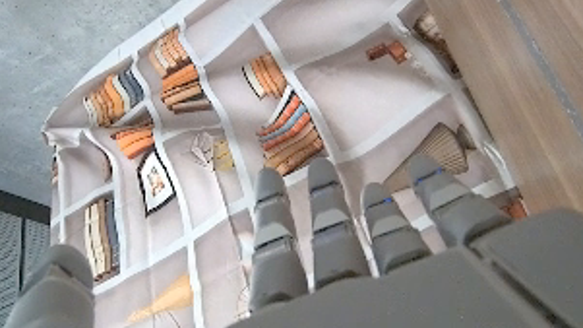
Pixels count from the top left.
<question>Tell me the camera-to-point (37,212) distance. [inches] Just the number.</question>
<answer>67.1</answer>
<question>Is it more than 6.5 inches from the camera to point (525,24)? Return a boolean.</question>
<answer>true</answer>
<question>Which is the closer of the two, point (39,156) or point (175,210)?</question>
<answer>point (175,210)</answer>
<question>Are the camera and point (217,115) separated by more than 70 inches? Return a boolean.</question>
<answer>false</answer>
